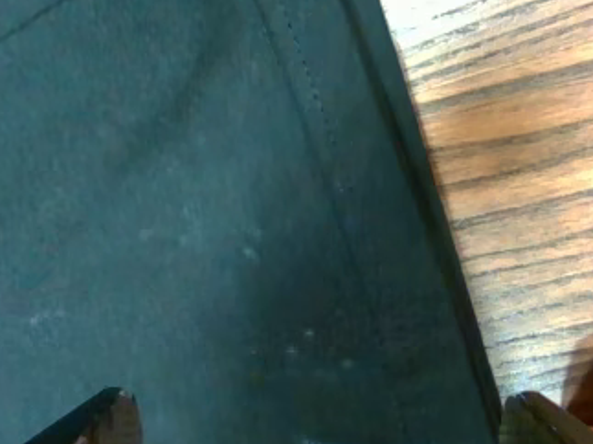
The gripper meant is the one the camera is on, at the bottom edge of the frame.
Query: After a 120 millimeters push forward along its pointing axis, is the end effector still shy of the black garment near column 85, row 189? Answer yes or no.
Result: No
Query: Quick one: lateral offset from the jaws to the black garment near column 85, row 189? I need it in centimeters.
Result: 6 centimeters to the left
